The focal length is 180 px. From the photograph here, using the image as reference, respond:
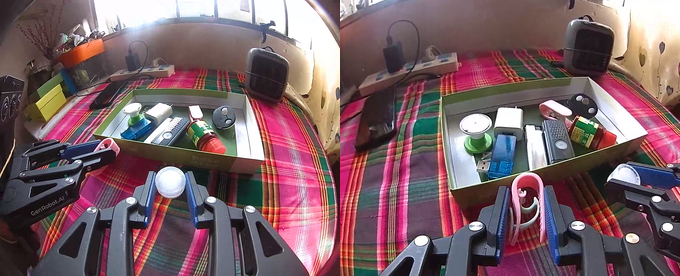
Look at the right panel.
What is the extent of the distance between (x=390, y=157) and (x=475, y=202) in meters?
0.135

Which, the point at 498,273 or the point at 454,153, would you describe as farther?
the point at 454,153

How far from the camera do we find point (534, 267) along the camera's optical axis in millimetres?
116

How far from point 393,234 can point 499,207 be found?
0.123 m

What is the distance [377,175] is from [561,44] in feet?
1.894

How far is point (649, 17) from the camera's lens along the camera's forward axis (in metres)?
0.361

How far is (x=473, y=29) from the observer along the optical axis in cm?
42.0

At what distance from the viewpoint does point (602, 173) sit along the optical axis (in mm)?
184

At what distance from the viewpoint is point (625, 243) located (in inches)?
2.18

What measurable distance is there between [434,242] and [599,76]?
465mm

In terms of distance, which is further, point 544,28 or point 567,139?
point 544,28

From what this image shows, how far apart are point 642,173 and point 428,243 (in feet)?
0.550

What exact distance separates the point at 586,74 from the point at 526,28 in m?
0.230

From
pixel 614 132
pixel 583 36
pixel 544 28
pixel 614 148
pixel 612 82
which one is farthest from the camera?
pixel 544 28

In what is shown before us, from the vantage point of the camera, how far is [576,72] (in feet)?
1.230

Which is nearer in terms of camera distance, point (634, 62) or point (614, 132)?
point (614, 132)

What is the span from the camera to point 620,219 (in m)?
0.141

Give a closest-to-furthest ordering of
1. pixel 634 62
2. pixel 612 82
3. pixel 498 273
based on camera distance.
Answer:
pixel 498 273
pixel 612 82
pixel 634 62

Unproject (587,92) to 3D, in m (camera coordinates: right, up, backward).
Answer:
(0.136, 0.082, -0.291)

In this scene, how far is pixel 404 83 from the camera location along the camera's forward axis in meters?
0.337

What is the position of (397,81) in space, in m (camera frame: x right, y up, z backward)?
(-0.250, 0.124, -0.329)

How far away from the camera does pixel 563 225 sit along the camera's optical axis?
2.97 inches

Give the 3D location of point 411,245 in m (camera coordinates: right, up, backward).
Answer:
(-0.045, -0.047, -0.061)
